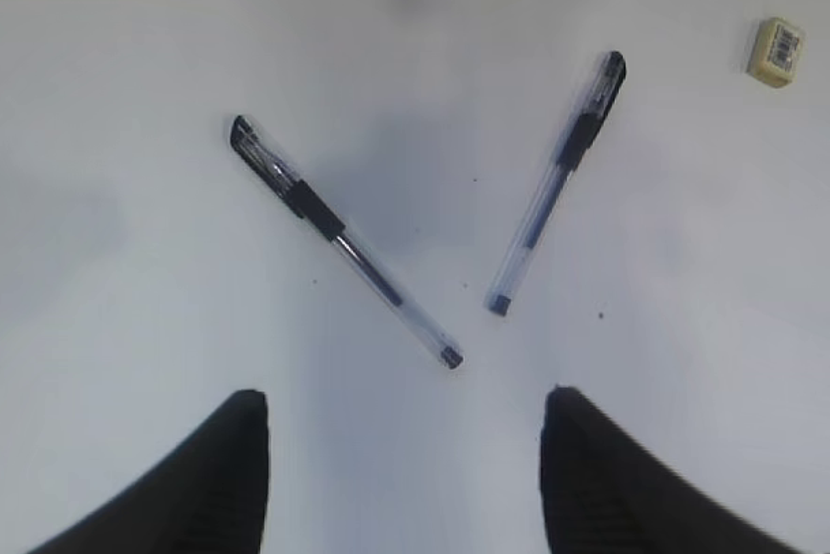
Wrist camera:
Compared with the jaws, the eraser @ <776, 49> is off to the right.
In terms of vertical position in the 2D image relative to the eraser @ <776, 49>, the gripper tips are further down.
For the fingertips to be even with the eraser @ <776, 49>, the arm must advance 0.278 m.
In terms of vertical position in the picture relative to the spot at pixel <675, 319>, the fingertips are further down.
